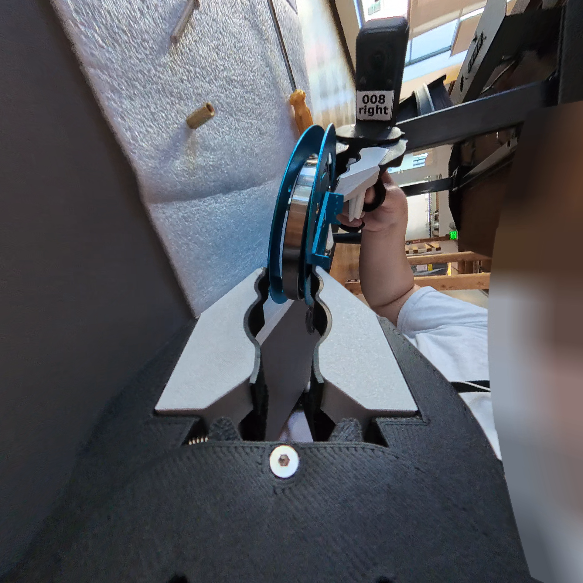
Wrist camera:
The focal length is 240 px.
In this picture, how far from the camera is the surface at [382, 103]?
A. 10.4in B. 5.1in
A. 10.4in
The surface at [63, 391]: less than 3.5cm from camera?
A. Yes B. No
B. No
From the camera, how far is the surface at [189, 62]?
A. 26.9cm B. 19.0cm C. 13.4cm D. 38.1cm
C. 13.4cm
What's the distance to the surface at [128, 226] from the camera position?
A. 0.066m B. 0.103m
B. 0.103m
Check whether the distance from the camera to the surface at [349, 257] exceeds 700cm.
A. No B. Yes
A. No
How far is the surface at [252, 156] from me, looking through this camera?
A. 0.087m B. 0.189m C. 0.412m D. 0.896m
B. 0.189m
